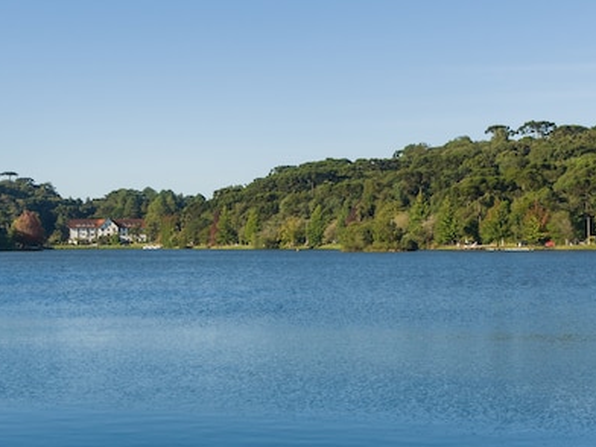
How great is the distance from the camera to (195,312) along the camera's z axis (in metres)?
65.4

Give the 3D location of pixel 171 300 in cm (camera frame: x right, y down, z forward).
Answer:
(-1044, 632, 7964)

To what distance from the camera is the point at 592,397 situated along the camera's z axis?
29.3 meters

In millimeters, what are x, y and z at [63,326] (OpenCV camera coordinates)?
(-13413, 5867, 55336)

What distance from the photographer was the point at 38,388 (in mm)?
32165

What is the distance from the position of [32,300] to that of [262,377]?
49.6 meters

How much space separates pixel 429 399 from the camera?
29064 millimetres

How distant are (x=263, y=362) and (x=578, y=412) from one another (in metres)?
14.5

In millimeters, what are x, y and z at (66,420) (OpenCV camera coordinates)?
(-6358, 5402, 26565)

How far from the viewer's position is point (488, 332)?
49.1 m

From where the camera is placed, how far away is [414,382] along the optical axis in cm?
3228

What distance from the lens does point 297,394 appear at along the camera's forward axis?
99.0ft

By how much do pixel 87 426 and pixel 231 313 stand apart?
38.1 metres

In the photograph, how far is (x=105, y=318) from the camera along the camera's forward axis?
61.3 metres

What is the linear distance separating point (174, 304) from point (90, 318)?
13192mm

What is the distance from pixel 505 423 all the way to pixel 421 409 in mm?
2760

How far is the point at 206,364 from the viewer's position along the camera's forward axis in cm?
3796
